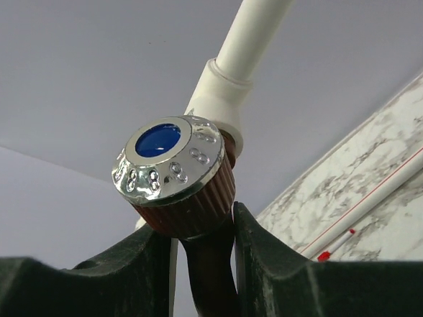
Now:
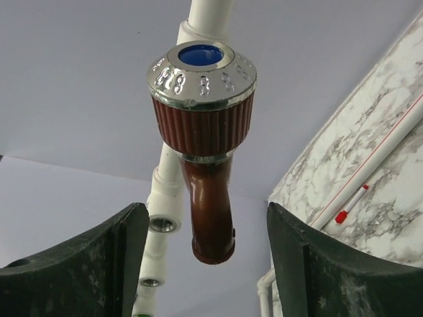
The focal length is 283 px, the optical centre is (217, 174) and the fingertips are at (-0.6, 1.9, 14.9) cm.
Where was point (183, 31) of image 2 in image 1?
[209, 71]
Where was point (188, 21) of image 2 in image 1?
[216, 61]
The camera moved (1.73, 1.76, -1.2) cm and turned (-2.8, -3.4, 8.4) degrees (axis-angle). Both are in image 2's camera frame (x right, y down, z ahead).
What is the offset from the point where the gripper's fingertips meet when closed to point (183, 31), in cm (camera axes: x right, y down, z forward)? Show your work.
Same point in image 1: (209, 71)
Lens distortion: small
Corrected for the turn = (209, 71) rotated by (2.8, 3.4, -8.4) degrees = (209, 56)
Disparity in x = 209 - 183 = 26 px
Pixels from centre = 209 - 217 = -8 px
Depth = (focal length × move right - pixels from centre × move ahead) / disparity = (283 × 1.73 - (-8) × (-1.2)) / 26 = (489.59 - 9.6) / 26 = 479.99 / 26 = 18.5 cm
Right of the camera = (x - centre x) × depth / focal length = (183 - 217) × 18.5 / 283 = -2.2 cm
Down from the camera = (y - centre y) × depth / focal length = (31 - 174) × 18.5 / 283 = -9.3 cm
Offset = (right, down, depth) - fingertips = (-2.2, -9.3, 18.5) - (-0.6, 1.9, 14.9) = (-1.6, -11.2, 3.6) cm
Between the fingers? no
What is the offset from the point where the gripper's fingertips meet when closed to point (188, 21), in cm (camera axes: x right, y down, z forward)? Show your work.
Same point in image 1: (216, 61)
Lens distortion: small
Corrected for the turn = (216, 61) rotated by (2.8, 3.4, -8.4) degrees = (215, 45)
Disparity in x = 215 - 188 = 27 px
Pixels from centre = 215 - 217 = -2 px
Depth = (focal length × move right - pixels from centre × move ahead) / disparity = (283 × 1.73 - (-2) × (-1.2)) / 27 = (489.59 - 2.4) / 27 = 487.19 / 27 = 18.0 cm
Right of the camera = (x - centre x) × depth / focal length = (188 - 217) × 18.0 / 283 = -1.8 cm
Down from the camera = (y - centre y) × depth / focal length = (21 - 174) × 18.0 / 283 = -9.7 cm
Offset = (right, down, depth) - fingertips = (-1.8, -9.7, 18.0) - (-0.6, 1.9, 14.9) = (-1.2, -11.6, 3.1) cm
Between the fingers? no
